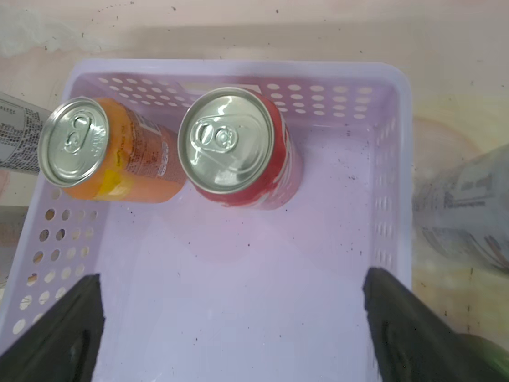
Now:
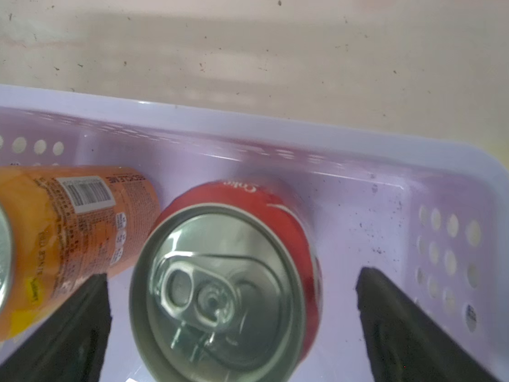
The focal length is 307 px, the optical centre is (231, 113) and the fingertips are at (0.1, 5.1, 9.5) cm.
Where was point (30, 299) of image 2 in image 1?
[116, 163]
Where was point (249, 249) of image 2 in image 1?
[244, 110]
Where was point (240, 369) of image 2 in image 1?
[238, 171]
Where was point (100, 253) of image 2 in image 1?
[153, 159]
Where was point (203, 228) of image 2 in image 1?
[219, 103]
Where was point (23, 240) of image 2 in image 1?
[113, 127]
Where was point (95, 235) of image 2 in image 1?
[150, 145]
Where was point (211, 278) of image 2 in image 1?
[222, 126]
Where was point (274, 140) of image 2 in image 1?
[263, 73]
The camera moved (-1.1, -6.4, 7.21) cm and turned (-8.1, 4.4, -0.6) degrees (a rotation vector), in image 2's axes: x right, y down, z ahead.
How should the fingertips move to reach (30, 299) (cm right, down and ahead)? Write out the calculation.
Same point in image 1: (116, 163)
Lens distortion: small
With the camera's turn undone = (116, 163) rotated by (8.1, -4.4, 0.6) degrees = (90, 119)
Parallax in y = 119 − 299 = -180 px
Pixels from centre = 119 − 113 = 6 px
Depth = (focal length × move down − pixels from centre × move ahead) / parallax = (307 × (-6.4) − 6 × 7.21) / (-180) = (-1964.8 − 43.26) / (-180) = -2008.06 / (-180) = 11.2 cm
Right of the camera ≈ -7.4 cm
Down from the camera ≈ 6.4 cm
Offset = (right, down, depth) − fingertips = (-7.4, 6.4, 11.2) − (0.1, 5.1, 9.5) = (-7.5, 1.3, 1.7) cm
Is that point where the fingertips would close? no
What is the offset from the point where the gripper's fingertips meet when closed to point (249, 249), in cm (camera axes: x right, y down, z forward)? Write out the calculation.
Same point in image 1: (244, 110)
Lens distortion: small
With the camera's turn undone = (244, 110) rotated by (8.1, -4.4, 0.6) degrees = (221, 66)
Parallax in y = 66 − 249 = -183 px
Pixels from centre = 66 − 113 = -47 px
Depth = (focal length × move down − pixels from centre × move ahead) / parallax = (307 × (-6.4) − (-47) × 7.21) / (-183) = (-1964.8 − (-338.87)) / (-183) = -1625.93 / (-183) = 8.9 cm
Right of the camera ≈ 0.5 cm
Down from the camera ≈ 3.7 cm
Offset = (right, down, depth) − fingertips = (0.5, 3.7, 8.9) − (0.1, 5.1, 9.5) = (0.4, -1.4, -0.6) cm
Is that point where the fingertips would close? maybe
